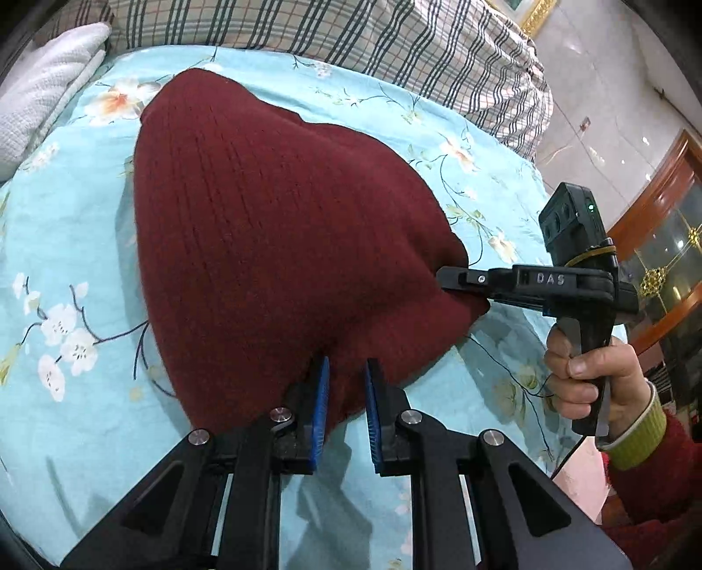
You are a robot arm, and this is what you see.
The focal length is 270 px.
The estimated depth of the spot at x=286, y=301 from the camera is 11.0 cm.
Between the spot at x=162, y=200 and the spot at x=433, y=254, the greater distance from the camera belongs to the spot at x=433, y=254.
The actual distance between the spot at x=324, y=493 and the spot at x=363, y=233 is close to 13.3 cm.
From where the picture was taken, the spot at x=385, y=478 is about 12.8 cm away.
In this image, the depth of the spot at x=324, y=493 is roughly 11.2 cm.
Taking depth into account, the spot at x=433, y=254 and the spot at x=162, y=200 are 16.3 cm apart.
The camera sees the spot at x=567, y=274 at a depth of 11.6 cm.
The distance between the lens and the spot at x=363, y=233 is 12.7 cm.
